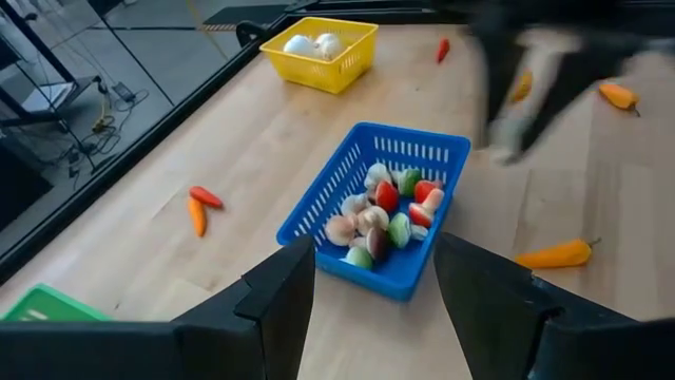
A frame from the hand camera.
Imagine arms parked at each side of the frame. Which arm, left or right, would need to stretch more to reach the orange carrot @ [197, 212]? right
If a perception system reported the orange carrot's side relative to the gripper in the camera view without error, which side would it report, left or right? left
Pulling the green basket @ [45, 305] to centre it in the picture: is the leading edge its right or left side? right
